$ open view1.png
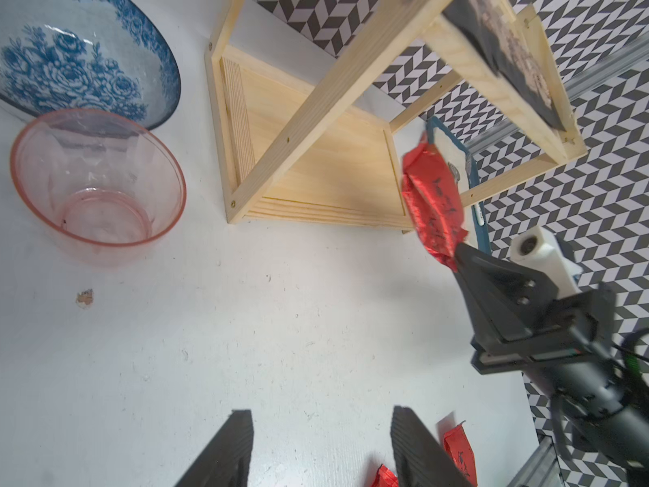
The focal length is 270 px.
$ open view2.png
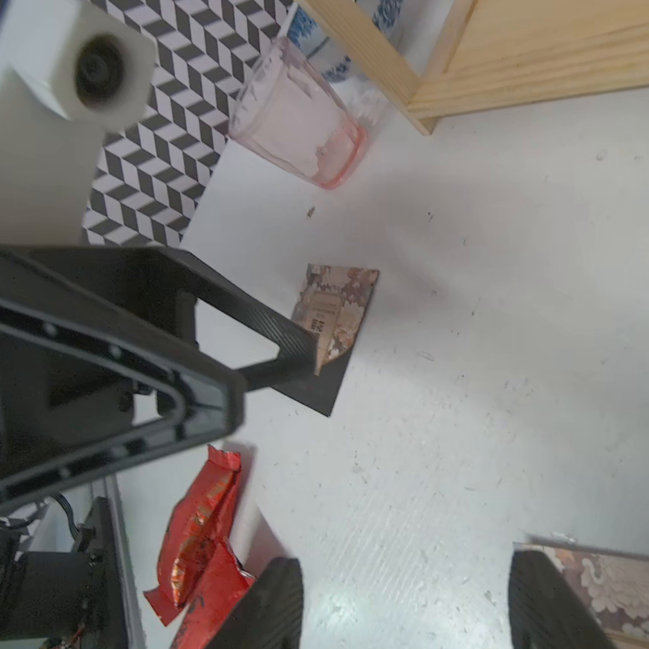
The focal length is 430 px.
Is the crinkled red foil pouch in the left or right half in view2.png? left
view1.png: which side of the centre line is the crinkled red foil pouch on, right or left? right
